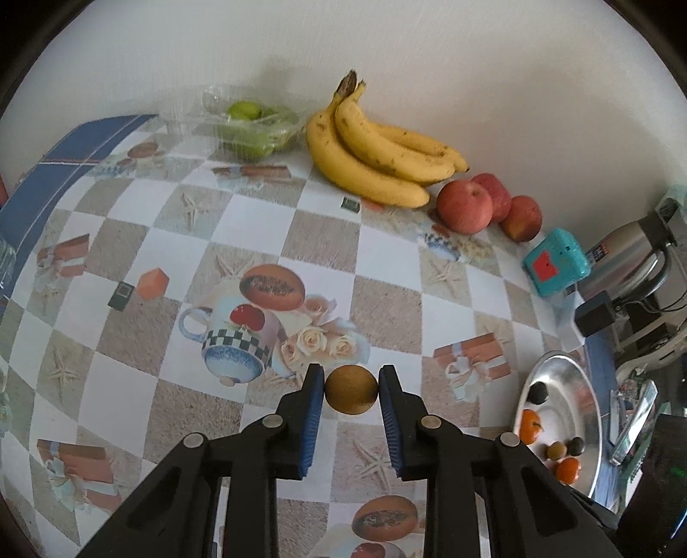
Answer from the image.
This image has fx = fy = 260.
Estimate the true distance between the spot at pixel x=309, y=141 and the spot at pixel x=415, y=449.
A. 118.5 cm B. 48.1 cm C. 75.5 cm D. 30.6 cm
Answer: D.
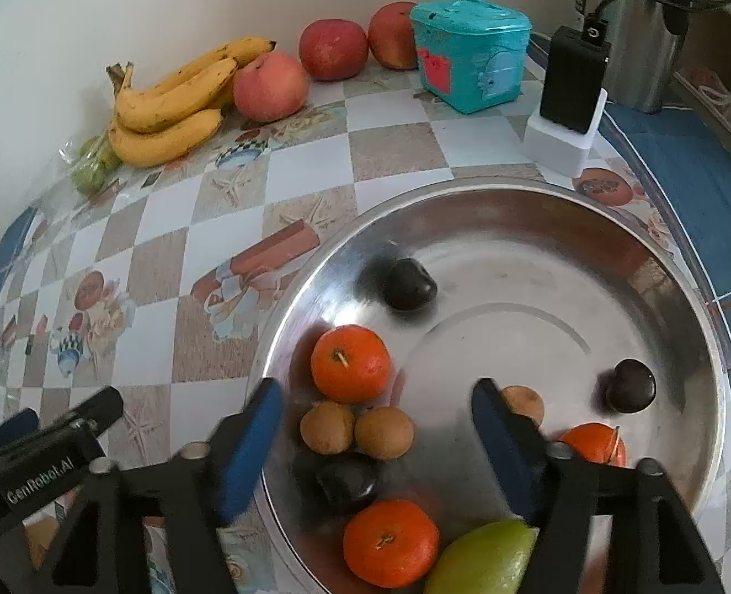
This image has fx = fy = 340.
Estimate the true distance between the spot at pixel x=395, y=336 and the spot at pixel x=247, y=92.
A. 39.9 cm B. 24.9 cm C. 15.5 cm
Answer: B.
